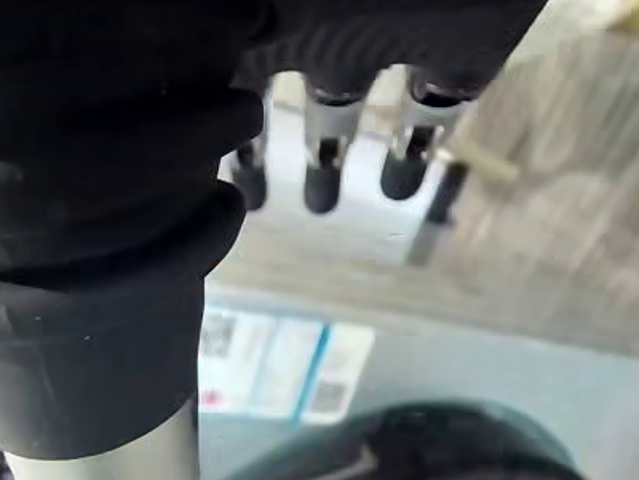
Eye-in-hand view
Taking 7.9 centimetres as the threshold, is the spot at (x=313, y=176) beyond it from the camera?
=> yes
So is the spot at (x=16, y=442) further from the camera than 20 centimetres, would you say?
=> no
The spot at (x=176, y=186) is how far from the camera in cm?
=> 6.3 centimetres
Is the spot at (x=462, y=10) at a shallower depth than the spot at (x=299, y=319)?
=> yes
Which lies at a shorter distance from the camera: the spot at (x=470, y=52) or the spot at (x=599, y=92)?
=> the spot at (x=470, y=52)
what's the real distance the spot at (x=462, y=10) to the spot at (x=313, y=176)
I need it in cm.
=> 10.9 centimetres
